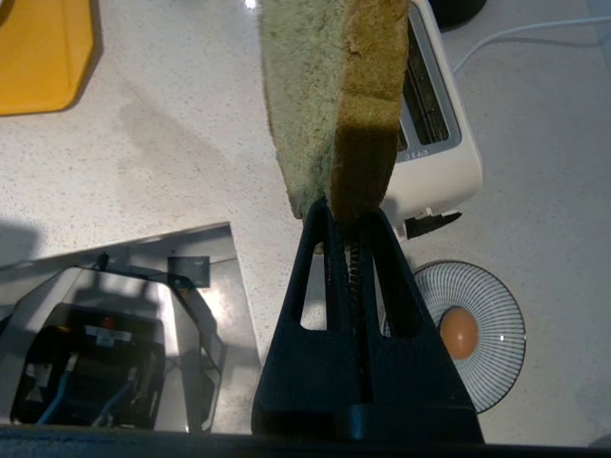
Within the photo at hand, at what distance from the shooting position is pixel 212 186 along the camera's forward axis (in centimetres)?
49.1

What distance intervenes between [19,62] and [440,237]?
21.40 inches

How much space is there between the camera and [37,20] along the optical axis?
48.0 centimetres

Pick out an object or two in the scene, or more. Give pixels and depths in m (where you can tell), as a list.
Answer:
- toaster (436, 146): 0.367 m
- striped bowl (494, 375): 0.487 m
- bread (335, 102)

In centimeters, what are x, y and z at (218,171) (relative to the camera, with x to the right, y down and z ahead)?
(-10.5, -6.9, 49.5)

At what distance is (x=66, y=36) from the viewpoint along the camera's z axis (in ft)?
1.55

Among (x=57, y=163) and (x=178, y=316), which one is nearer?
(x=57, y=163)

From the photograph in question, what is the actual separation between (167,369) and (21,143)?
0.74 m

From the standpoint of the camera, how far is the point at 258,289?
48.3 cm

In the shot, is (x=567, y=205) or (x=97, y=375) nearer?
(x=567, y=205)

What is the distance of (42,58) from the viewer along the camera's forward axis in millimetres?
475

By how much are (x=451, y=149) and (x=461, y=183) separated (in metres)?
0.03

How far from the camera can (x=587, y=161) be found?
56.9 cm

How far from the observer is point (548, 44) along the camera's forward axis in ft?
1.89

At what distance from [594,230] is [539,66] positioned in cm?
23.9

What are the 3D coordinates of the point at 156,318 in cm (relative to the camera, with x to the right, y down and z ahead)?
(-38.6, 23.2, 106.3)

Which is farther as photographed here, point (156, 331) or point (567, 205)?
point (156, 331)

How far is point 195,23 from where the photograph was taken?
1.679ft
